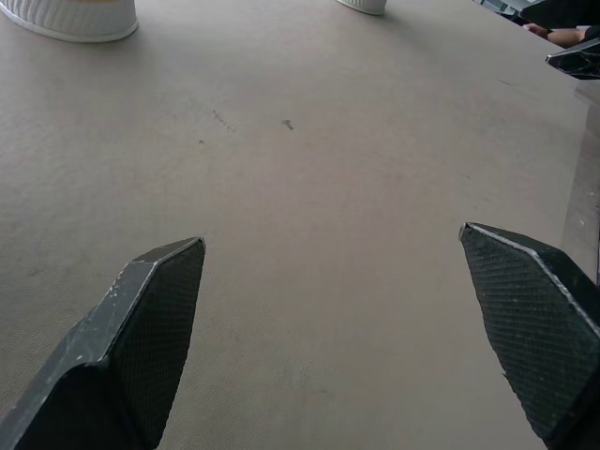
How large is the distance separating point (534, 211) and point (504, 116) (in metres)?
0.123

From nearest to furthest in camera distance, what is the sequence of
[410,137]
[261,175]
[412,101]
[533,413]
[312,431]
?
1. [533,413]
2. [312,431]
3. [261,175]
4. [410,137]
5. [412,101]

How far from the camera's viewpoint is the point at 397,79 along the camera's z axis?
293mm

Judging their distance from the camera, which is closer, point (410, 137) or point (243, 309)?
point (243, 309)

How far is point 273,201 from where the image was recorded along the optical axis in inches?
6.41

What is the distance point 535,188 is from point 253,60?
0.207m

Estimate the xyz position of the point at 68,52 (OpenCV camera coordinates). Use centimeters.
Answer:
(-11.9, -9.0, 18.7)

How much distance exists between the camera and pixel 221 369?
0.109 meters

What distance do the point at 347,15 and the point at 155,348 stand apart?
14.89 inches

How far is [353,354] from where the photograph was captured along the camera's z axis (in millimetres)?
126

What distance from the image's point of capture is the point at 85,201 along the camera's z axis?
131 millimetres

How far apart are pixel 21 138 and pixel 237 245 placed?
9.3 cm

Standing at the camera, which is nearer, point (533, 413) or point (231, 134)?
point (533, 413)

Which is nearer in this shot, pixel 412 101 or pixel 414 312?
pixel 414 312

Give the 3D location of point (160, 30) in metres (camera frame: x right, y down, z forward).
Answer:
(-0.089, -0.125, 0.232)

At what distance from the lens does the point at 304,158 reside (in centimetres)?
19.0

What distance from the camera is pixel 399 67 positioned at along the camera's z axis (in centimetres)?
31.3

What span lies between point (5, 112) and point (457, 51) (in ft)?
1.316

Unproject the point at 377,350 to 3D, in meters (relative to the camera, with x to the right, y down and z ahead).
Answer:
(0.027, 0.043, 0.130)

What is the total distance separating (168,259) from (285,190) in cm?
9.7

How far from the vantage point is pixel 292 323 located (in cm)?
12.7

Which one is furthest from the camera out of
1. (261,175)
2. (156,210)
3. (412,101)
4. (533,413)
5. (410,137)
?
(412,101)

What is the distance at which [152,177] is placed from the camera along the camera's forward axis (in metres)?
0.149
